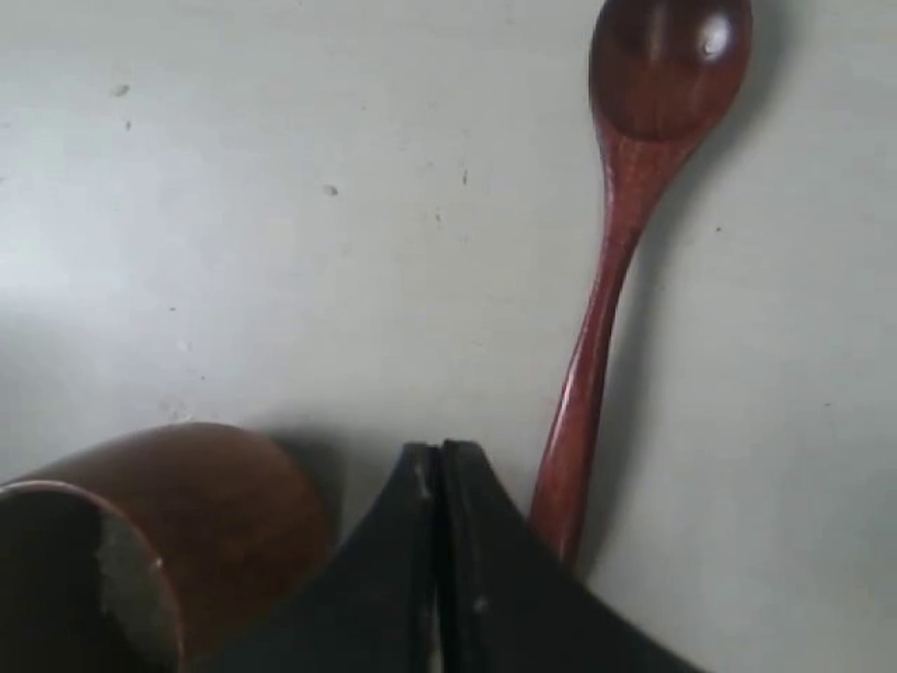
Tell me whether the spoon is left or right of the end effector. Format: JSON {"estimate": "right"}
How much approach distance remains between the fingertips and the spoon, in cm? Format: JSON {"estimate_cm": 8.7}
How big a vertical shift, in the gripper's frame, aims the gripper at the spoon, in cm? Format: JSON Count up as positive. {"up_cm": 6.9}
